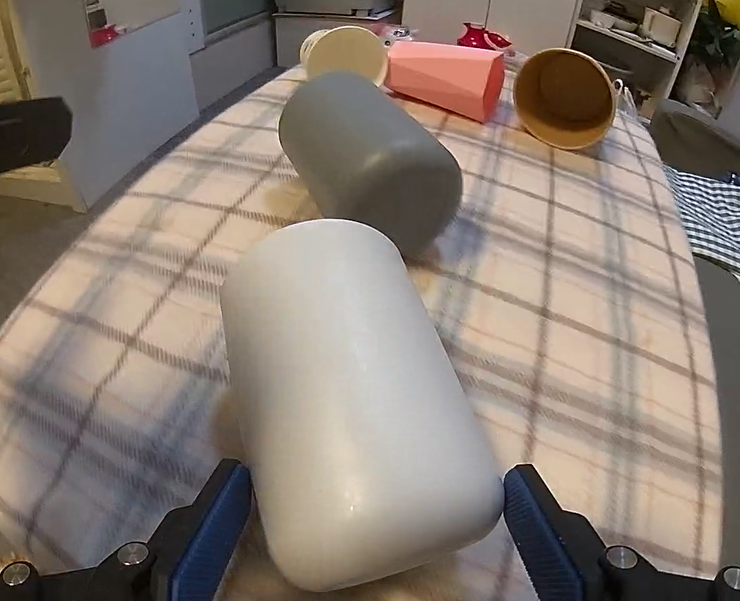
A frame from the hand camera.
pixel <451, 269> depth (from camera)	22.6 centimeters
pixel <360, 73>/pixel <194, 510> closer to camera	pixel <194, 510>
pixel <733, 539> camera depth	29.2 centimeters
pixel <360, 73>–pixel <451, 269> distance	22.6 centimeters
